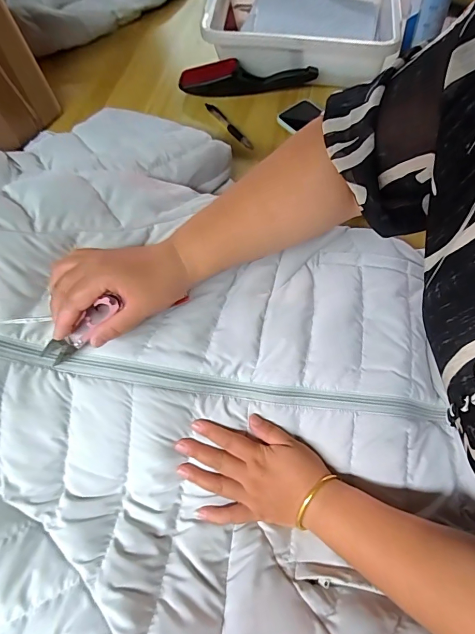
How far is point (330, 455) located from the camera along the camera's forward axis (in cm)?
37.4

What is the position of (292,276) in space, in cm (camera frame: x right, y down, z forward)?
(7.0, -4.4, 43.9)

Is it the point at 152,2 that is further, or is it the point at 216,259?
the point at 152,2

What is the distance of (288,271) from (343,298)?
0.074 metres

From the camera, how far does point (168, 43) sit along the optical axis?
826 mm

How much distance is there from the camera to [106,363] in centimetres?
39.4

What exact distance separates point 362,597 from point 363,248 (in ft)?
1.198

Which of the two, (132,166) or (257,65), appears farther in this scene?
(257,65)

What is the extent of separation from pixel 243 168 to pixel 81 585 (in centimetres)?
58.5

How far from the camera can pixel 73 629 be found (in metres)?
0.309

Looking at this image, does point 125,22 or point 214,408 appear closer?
point 214,408

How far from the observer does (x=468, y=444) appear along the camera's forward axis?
25.1 centimetres

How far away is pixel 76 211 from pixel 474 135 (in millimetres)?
352

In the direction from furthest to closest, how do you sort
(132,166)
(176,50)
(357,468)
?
(176,50), (132,166), (357,468)

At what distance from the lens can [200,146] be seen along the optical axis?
0.533 meters

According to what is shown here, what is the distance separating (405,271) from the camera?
1.440 feet

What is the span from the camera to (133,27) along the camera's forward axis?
0.853 metres

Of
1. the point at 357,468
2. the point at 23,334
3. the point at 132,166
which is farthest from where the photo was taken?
the point at 132,166

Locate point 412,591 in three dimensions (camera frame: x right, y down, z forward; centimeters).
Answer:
(13.5, 21.2, 25.8)

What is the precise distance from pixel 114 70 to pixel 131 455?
748 millimetres

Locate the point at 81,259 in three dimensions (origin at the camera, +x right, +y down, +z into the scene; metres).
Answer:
(-0.135, -0.049, 0.379)

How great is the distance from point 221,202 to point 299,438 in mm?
249

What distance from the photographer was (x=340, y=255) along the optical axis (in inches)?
17.74
